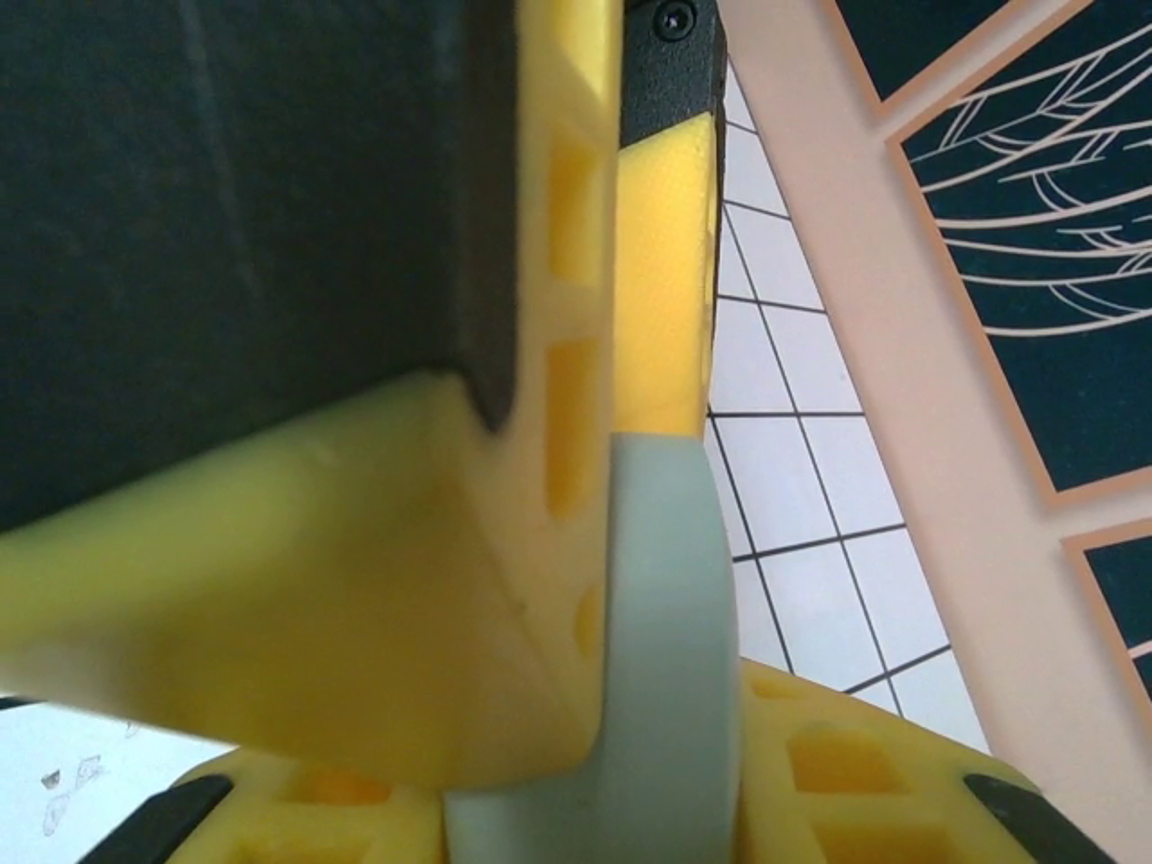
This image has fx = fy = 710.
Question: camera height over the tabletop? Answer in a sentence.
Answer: It's 12.0in up.

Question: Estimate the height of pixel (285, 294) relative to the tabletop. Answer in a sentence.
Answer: It's 10.5in up.

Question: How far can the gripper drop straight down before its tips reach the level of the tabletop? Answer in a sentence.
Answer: I'd estimate 8.8in.

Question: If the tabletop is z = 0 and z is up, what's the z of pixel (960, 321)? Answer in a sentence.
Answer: It's 3.9in up.

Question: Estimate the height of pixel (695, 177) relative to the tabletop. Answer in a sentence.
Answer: Its height is 10.1in.

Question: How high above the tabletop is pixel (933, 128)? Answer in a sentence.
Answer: It's 5.4in up.

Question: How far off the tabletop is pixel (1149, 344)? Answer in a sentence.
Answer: Its height is 7.8in.

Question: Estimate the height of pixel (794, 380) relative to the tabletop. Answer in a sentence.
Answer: It's 0.0in up.

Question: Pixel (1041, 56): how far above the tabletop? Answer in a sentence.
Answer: Its height is 8.6in.

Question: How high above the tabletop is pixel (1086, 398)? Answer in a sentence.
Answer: It's 6.0in up.

